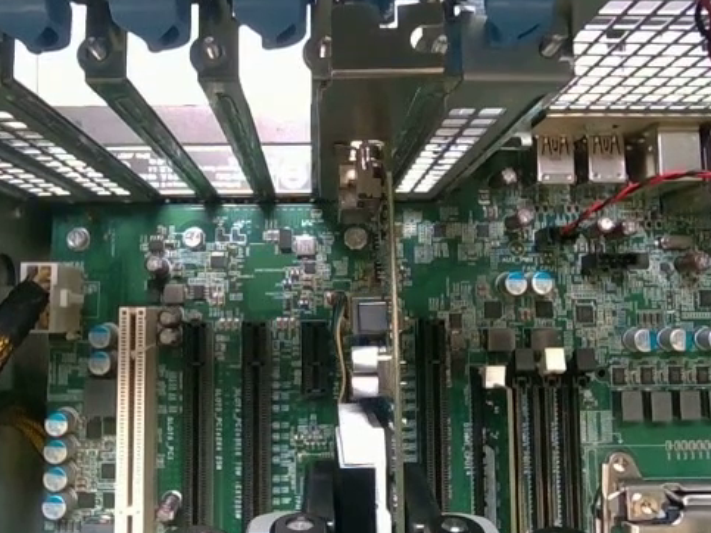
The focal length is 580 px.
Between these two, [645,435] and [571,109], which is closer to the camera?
[571,109]

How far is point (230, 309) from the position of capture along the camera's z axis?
8.14 inches

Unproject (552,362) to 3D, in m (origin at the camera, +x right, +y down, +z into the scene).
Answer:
(0.064, 0.032, 0.194)

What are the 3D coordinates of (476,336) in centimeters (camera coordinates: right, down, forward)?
(4.3, 2.5, 21.2)

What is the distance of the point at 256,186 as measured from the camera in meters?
0.190

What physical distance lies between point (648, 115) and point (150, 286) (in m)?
0.175

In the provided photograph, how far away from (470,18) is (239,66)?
42 mm

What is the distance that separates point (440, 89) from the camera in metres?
0.111

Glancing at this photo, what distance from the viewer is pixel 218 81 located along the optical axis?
0.105 m

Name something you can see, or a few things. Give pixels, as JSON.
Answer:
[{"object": "gpu", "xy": [392, 346]}]

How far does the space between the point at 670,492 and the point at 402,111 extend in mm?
173

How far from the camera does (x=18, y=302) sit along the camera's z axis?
0.150 meters

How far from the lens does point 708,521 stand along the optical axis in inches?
8.09

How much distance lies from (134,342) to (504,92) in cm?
14.3

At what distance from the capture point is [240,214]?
21.0cm

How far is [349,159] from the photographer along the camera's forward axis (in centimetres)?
15.4

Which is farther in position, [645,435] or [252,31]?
[645,435]

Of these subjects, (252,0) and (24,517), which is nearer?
(252,0)
